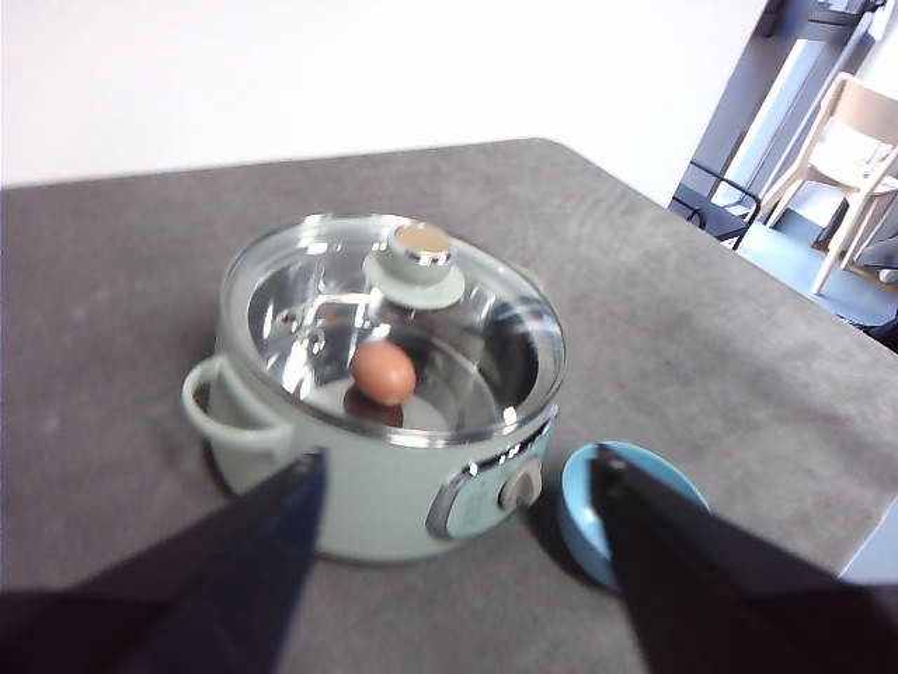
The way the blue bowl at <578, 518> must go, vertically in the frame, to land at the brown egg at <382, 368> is up.
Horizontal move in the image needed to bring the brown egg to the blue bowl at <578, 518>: right.
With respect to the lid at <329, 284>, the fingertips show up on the right side of the frame.
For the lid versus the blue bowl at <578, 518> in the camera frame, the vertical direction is up.
